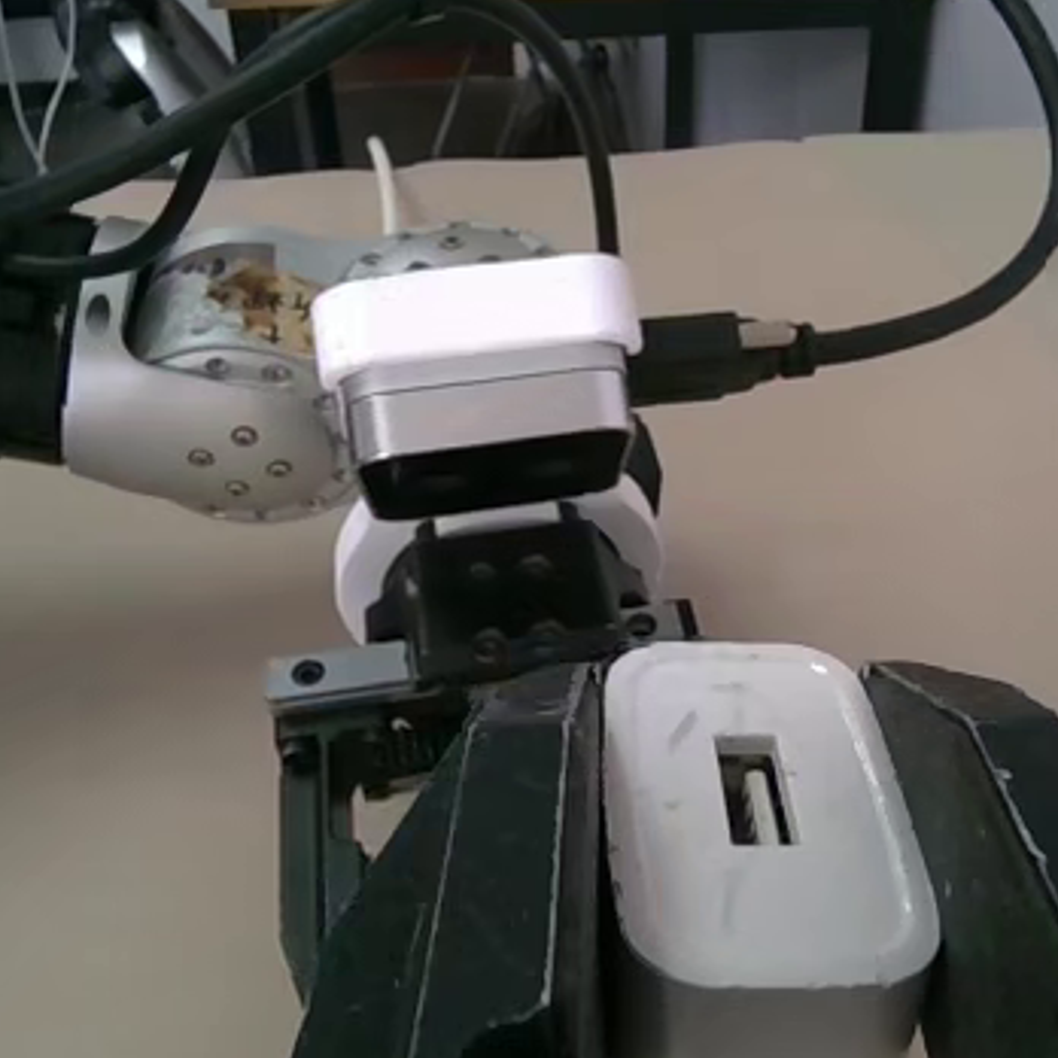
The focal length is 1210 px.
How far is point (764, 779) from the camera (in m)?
0.090
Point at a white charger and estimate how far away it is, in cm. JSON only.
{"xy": [767, 874], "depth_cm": 8.1}
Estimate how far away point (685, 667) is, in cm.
9.8
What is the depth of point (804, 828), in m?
0.084
